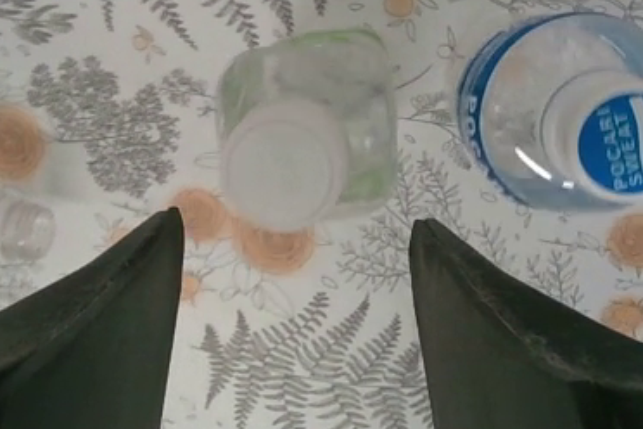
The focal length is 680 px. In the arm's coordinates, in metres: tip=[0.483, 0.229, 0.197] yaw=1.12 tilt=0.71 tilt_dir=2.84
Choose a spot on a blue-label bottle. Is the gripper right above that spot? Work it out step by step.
Blue-label bottle: pixel (560, 113)
Where the gripper would land: (309, 202)
Offset right in the picture ≈ 0.062 m
Offset up in the picture ≈ 0.022 m
Picture right, in the arm's axes = (cos(yaw), sin(yaw)) = (cos(1.12), sin(1.12)) = (0.436, 0.900)
Picture up, in the arm's axes = (-sin(yaw), cos(yaw)) = (-0.900, 0.436)
Move = offset right × picture right + offset up × picture up = 0.062 × (0.436, 0.900) + 0.022 × (-0.900, 0.436) = (0.007, 0.065) m
Goal = tip + move = (0.483, 0.229) + (0.007, 0.065) = (0.490, 0.294) m
Distance to move = √(0.007² + 0.065²) = 0.065 m
Lined up (within 0.02 m)? 0.065 ≥ 0.02, so no
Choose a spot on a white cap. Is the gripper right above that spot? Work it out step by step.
White cap: pixel (287, 166)
Where the gripper would land: (309, 202)
Offset right in the picture ≈ -0.005 m
Offset up in the picture ≈ 0.009 m
Picture right, in the arm's axes = (cos(yaw), sin(yaw)) = (cos(1.12), sin(1.12)) = (0.436, 0.900)
Picture up, in the arm's axes = (-sin(yaw), cos(yaw)) = (-0.900, 0.436)
Move = offset right × picture right + offset up × picture up = -0.005 × (0.436, 0.900) + 0.009 × (-0.900, 0.436) = (-0.010, -0.001) m
Goal = tip + move = (0.483, 0.229) + (-0.010, -0.001) = (0.473, 0.228) m
Distance to move = √((-0.010)² + (-0.001)²) = 0.010 m
Lined up (within 0.02 m)? 0.010 < 0.02, so yes
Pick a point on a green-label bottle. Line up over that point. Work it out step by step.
Green-label bottle: pixel (310, 123)
Where the gripper would land: (309, 202)
Offset right in the picture ≈ -0.001 m
Offset up in the picture ≈ 0.020 m
Picture right, in the arm's axes = (cos(yaw), sin(yaw)) = (cos(1.12), sin(1.12)) = (0.436, 0.900)
Picture up, in the arm's axes = (-sin(yaw), cos(yaw)) = (-0.900, 0.436)
Move = offset right × picture right + offset up × picture up = -0.001 × (0.436, 0.900) + 0.020 × (-0.900, 0.436) = (-0.018, 0.008) m
Goal = tip + move = (0.483, 0.229) + (-0.018, 0.008) = (0.465, 0.237) m
Distance to move = √((-0.018)² + 0.008²) = 0.01970 m
Lined up before the move (within 0.02 m)? 0.01970 < 0.02, so yes
